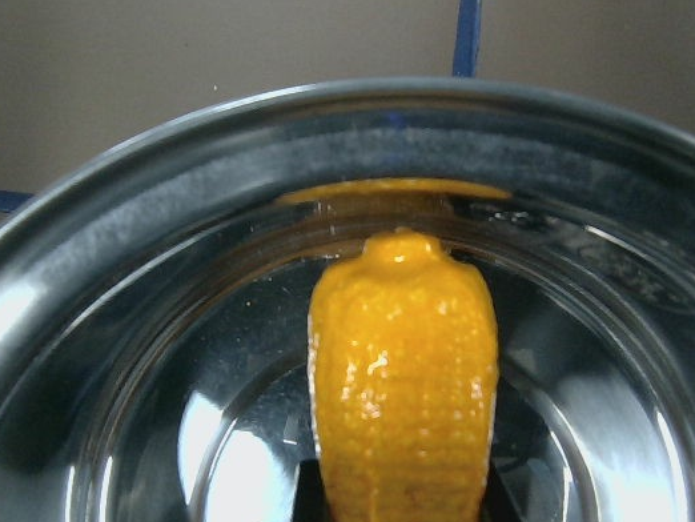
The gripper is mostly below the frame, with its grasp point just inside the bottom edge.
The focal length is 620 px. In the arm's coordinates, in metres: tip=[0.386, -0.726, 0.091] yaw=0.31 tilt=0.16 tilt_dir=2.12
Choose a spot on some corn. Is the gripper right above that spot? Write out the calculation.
Corn: at (404, 409)
Spot straight below the gripper: (397, 501)
Gap right in the picture ≈ 0.001 m
Gap up in the picture ≈ 0.028 m
Picture right, in the arm's axes = (cos(yaw), sin(yaw)) = (cos(0.31), sin(0.31)) = (0.952, 0.305)
Picture up, in the arm's axes = (-sin(yaw), cos(yaw)) = (-0.305, 0.952)
Move = gap right × picture right + gap up × picture up = 0.001 × (0.952, 0.305) + 0.028 × (-0.305, 0.952) = (-0.008, 0.027) m
Target = tip + move = (0.386, -0.726) + (-0.008, 0.027) = (0.378, -0.699) m
Length of the move = √((-0.008)² + 0.027²) = 0.028 m
Lined up (within 0.02 m)? 0.028 ≥ 0.02, so no
